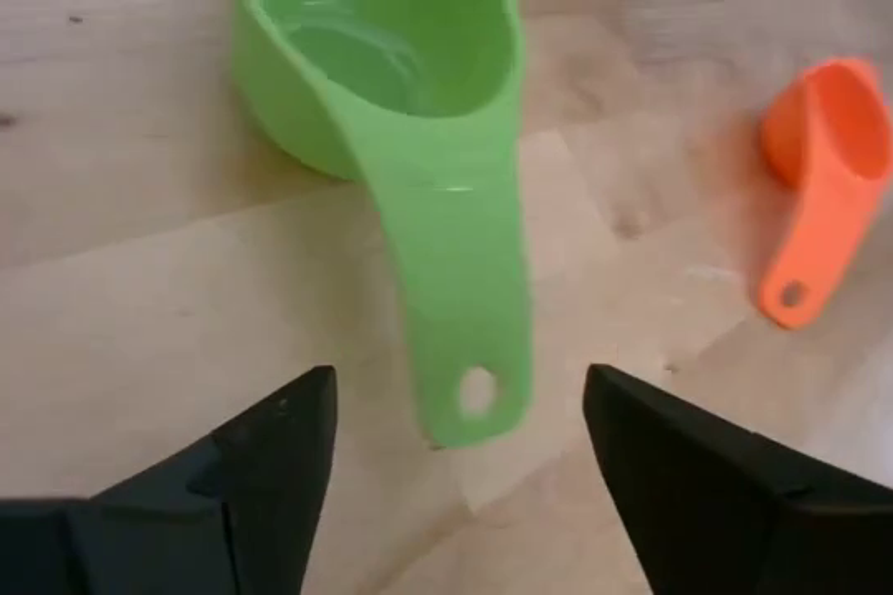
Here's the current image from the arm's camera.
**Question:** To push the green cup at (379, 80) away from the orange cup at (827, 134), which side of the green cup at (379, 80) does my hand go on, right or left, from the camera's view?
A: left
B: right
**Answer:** B

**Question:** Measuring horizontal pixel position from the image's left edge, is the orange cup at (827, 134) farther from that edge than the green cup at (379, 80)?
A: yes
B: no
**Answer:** A

